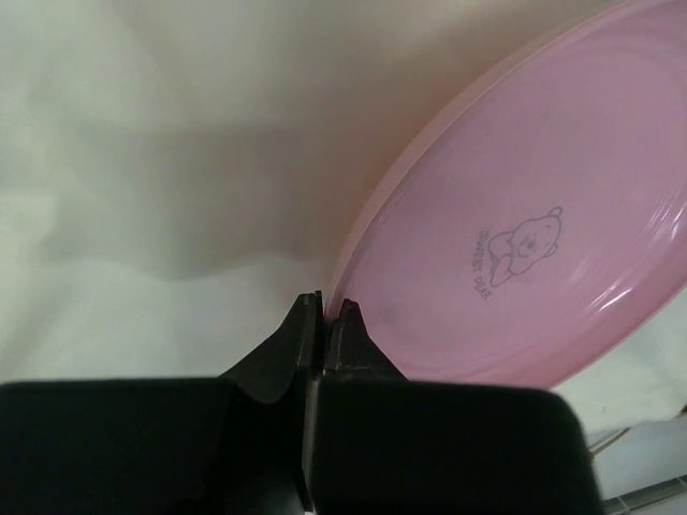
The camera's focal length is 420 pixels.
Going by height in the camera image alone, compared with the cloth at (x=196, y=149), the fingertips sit lower.
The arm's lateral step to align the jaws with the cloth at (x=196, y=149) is 4 cm left.
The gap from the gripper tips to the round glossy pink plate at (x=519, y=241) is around 9 cm.
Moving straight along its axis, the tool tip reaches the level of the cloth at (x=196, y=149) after 2 cm.
